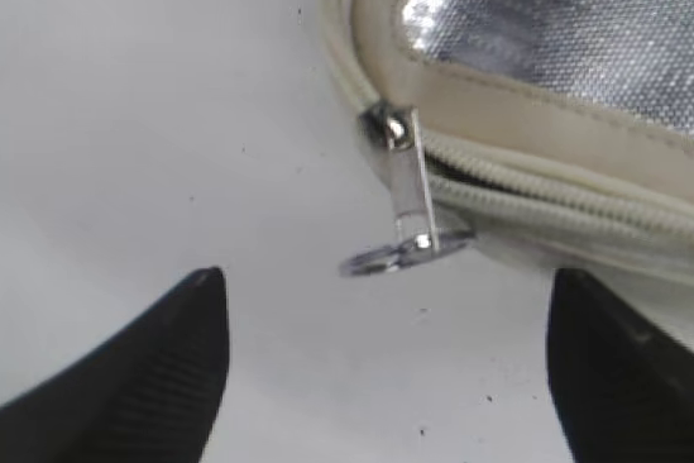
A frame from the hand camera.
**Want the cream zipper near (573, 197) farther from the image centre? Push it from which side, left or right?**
Left.

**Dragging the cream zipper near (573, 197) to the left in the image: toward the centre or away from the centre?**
Toward the centre.

